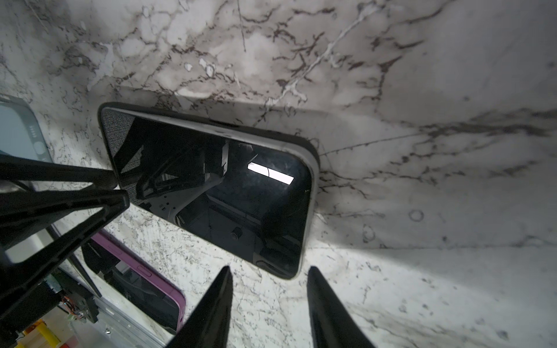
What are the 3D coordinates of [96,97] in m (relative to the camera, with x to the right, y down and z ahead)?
(-0.130, -0.049, 0.145)

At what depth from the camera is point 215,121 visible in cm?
11.0

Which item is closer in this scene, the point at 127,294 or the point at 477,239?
the point at 477,239

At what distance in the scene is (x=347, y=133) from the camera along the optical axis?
3.37 inches

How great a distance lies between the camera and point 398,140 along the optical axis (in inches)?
3.10

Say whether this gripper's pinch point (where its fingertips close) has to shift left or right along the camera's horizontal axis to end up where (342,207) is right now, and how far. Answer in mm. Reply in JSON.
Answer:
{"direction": "right", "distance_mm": 37}

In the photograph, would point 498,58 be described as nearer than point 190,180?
Yes

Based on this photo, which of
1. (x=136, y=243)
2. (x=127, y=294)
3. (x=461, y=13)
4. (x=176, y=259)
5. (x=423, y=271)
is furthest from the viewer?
(x=127, y=294)

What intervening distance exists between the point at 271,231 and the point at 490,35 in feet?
0.361

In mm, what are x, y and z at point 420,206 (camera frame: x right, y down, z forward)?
(65, 16, 84)

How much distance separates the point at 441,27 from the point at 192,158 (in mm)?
119

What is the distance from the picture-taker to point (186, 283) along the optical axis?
0.183 meters

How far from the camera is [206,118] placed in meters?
0.112

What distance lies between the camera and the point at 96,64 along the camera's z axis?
13.4 centimetres

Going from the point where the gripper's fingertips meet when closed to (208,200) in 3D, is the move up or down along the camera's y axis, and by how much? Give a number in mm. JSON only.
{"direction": "up", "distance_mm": 31}

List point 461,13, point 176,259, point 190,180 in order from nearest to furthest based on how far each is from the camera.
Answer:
point 461,13, point 190,180, point 176,259

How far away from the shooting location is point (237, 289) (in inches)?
6.09

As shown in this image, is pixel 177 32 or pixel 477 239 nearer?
pixel 477 239

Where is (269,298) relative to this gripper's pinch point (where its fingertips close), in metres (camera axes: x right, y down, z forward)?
(0.000, 0.040, 0.048)

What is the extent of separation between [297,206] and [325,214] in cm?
1.9

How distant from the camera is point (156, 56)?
11.1cm

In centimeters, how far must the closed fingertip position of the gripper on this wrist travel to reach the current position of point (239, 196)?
4.2

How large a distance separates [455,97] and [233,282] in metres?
0.167

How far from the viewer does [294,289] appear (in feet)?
0.427

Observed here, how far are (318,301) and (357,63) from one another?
0.088 metres

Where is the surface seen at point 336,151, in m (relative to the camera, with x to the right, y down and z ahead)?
(0.030, -0.007, 0.090)

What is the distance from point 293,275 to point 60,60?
223 mm
